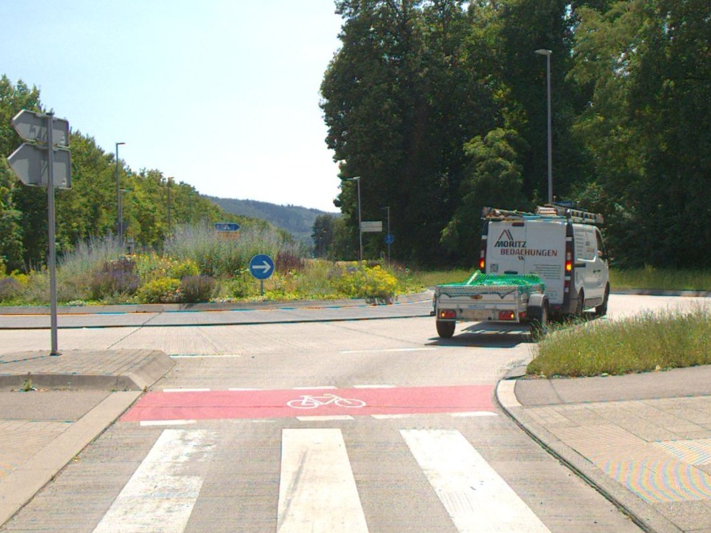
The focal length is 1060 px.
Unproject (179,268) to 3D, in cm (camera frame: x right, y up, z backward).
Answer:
(-440, -6, -2649)

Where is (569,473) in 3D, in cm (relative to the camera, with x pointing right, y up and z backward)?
(148, -136, -732)

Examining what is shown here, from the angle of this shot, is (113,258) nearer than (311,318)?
No

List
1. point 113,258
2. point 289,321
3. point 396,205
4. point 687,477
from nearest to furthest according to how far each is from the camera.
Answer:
point 687,477, point 289,321, point 113,258, point 396,205

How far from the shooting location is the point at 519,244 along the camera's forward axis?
19.8 meters

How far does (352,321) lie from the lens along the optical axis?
2058 centimetres

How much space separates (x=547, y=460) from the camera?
7763mm

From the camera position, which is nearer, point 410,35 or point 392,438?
point 392,438

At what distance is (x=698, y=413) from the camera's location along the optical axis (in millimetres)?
9211

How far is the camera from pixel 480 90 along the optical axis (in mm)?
69843

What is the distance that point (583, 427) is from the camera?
885 centimetres

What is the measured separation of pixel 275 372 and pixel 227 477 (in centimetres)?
611

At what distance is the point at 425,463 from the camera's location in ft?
25.1

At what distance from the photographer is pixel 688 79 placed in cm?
5160

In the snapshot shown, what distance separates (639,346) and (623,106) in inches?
1503

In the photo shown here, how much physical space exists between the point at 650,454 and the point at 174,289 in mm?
17466

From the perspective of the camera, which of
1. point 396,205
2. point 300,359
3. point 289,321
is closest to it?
point 300,359

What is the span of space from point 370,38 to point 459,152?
32.9ft

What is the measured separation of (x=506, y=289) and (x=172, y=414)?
25.4 feet

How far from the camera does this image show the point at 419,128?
7295cm

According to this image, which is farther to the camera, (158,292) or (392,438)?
(158,292)

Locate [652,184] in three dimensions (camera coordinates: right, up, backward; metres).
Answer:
(14.24, 3.75, -50.63)

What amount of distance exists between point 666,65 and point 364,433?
41817mm
